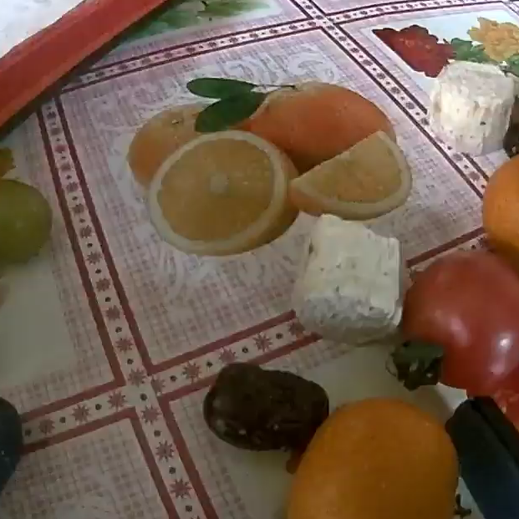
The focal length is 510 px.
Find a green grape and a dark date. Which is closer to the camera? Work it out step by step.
Green grape: at (5, 221), depth ~ 12.4 cm
Dark date: at (264, 406), depth ~ 10.1 cm
Depths: 10.1 < 12.4
Closer to the camera: dark date
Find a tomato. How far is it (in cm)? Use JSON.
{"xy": [473, 317], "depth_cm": 9.9}
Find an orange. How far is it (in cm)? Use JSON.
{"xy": [373, 492], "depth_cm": 7.5}
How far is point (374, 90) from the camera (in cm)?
17.9
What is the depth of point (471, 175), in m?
0.156
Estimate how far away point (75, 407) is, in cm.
11.3
